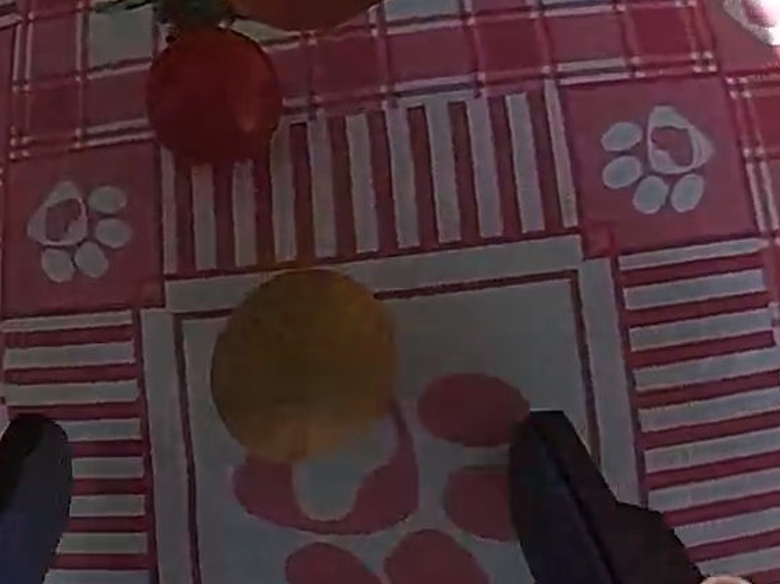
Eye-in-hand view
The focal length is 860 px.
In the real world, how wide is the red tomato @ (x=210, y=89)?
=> 2.1 centimetres
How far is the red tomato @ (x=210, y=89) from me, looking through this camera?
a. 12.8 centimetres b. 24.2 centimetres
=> a
